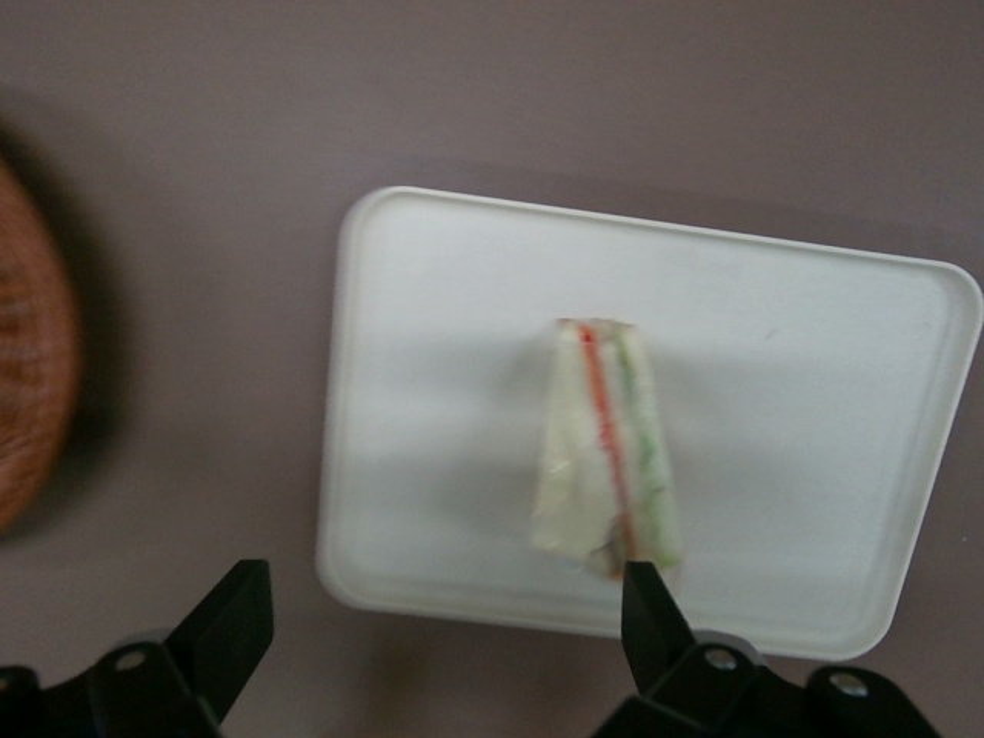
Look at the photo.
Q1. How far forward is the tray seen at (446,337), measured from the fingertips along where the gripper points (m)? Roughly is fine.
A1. 0.21 m

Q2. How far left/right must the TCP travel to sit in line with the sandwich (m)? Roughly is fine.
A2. right: 0.08 m

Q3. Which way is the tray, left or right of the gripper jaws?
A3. left

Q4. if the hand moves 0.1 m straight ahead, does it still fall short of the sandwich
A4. yes

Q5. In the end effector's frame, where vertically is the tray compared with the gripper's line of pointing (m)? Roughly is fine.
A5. up: 0.04 m

